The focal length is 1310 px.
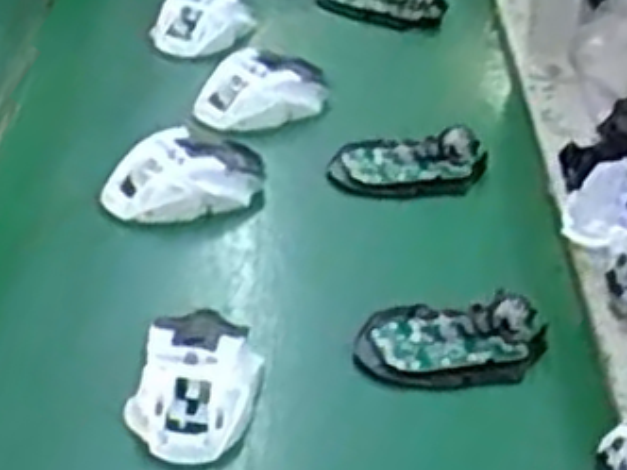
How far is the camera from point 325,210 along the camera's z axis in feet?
3.014

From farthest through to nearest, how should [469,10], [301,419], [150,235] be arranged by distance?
[469,10] → [150,235] → [301,419]

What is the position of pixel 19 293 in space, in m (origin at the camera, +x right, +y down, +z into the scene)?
(-0.192, 0.038, 0.846)

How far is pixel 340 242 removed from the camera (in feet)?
2.865

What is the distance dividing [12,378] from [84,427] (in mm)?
74

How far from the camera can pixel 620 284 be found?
81.9 cm

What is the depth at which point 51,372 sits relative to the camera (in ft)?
2.564

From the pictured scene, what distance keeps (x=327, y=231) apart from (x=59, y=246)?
18.1 cm

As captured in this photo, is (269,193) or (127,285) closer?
(127,285)

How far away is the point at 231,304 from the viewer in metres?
0.804

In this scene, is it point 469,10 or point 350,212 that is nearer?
point 350,212

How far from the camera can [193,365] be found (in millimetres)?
705

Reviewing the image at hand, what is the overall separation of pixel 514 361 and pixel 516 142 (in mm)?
259

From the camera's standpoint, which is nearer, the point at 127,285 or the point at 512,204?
the point at 127,285

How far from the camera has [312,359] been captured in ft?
2.544

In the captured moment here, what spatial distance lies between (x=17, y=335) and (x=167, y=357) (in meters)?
0.151

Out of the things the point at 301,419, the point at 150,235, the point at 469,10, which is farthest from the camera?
the point at 469,10

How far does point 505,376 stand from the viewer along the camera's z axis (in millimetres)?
758

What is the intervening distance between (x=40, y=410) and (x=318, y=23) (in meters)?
0.514

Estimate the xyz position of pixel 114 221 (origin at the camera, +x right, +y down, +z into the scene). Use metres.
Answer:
(-0.132, -0.009, 0.863)

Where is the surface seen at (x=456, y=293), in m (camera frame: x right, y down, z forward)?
(0.087, 0.036, 0.801)

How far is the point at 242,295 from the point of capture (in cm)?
81.2

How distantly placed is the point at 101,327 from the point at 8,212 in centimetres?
18.7
